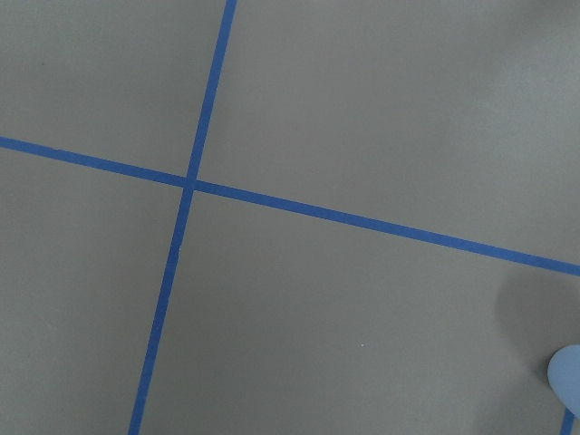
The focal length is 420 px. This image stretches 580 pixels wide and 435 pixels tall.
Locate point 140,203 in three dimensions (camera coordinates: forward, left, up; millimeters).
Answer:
(401, 142, 16)

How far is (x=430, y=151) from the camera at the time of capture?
403 mm

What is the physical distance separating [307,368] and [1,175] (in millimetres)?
345

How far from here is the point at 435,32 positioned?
40.5 centimetres

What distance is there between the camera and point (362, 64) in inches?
15.91

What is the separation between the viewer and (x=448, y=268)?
0.40 meters

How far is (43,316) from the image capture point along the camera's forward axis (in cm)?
39.8

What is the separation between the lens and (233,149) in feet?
1.32

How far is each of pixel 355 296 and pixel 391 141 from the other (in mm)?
152

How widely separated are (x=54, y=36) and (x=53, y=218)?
175 millimetres

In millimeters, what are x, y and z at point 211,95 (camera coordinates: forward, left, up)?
(403, 75, 119)

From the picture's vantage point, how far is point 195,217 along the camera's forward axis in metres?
0.40

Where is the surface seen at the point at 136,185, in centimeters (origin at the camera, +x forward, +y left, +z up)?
(40.1, 14.6, 3.3)

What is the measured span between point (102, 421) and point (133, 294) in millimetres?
124

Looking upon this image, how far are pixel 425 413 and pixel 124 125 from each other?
0.40 m

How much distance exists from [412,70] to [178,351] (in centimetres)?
34.8

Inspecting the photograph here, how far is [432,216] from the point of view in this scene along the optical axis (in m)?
0.40

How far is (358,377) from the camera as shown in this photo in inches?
15.69
